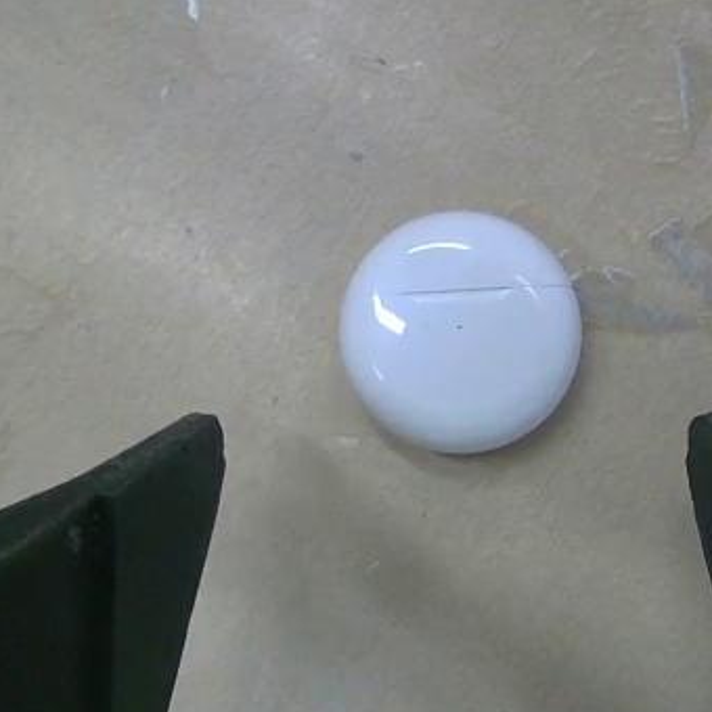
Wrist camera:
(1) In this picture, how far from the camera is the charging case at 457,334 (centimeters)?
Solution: About 16cm.
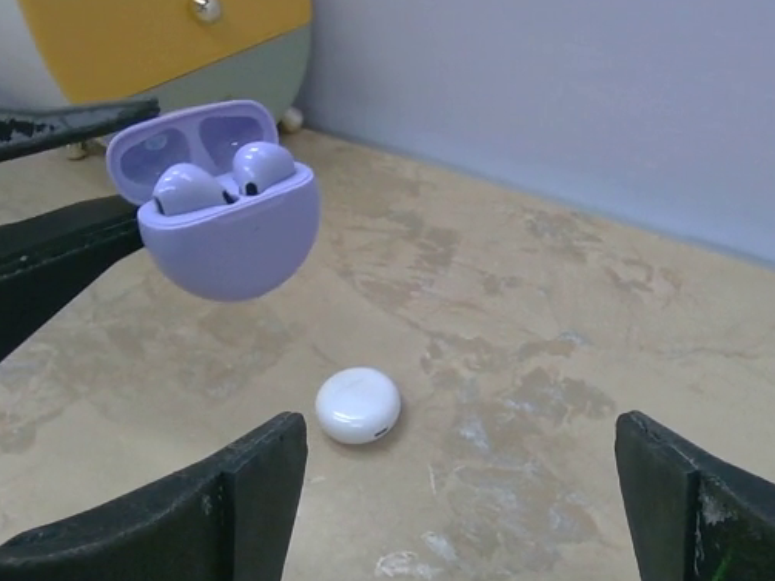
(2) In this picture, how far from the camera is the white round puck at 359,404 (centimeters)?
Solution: About 35cm.
